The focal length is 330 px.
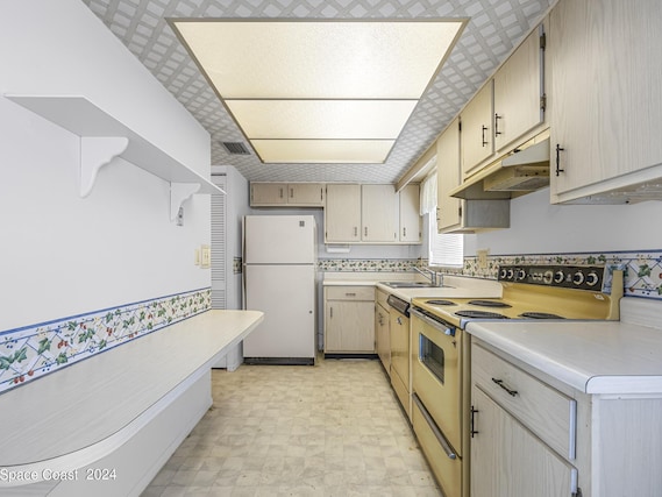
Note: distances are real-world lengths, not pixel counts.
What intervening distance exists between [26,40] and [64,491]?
1.50m

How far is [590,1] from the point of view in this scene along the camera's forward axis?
3.66ft

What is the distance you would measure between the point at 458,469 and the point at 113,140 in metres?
1.94

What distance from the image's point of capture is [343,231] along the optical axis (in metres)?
4.17

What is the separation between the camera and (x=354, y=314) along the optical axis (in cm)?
385

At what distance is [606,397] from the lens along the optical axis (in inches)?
30.2

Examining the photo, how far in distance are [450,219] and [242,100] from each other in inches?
63.5

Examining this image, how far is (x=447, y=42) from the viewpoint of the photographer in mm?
1519

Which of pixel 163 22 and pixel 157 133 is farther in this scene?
pixel 157 133

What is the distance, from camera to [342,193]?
4164 mm

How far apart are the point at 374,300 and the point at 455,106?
90.8 inches

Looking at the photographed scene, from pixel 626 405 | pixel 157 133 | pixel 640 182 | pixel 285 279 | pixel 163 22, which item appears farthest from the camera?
pixel 285 279

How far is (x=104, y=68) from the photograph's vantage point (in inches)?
54.9

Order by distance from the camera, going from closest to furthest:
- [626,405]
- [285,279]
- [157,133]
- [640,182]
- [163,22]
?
[626,405]
[640,182]
[163,22]
[157,133]
[285,279]

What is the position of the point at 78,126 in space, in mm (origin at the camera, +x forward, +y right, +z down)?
(1132, -871, -420)

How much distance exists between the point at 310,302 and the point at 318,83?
239cm

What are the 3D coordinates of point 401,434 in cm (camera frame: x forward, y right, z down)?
(225, 47, 125)

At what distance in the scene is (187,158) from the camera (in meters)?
2.24

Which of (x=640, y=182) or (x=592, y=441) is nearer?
(x=592, y=441)

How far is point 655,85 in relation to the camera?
2.92 feet

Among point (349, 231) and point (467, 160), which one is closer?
point (467, 160)

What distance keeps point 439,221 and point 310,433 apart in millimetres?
1822

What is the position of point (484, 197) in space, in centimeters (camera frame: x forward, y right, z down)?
(220, 100, -33)
